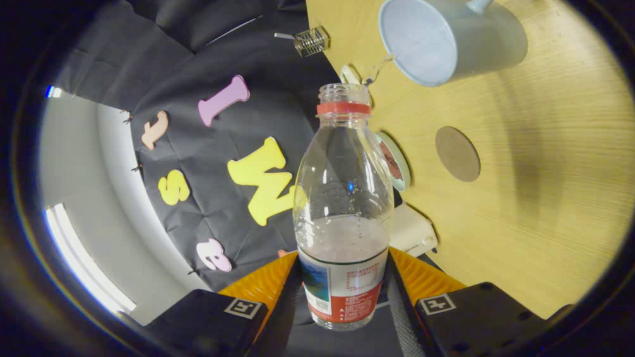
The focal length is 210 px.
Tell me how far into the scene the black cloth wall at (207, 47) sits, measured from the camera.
That's 81.1 centimetres.
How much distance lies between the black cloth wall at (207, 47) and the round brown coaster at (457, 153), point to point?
roughly 128.6 centimetres
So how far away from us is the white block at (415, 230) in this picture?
Estimated at 48.1 centimetres.
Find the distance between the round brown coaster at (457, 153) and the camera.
24.8 centimetres.
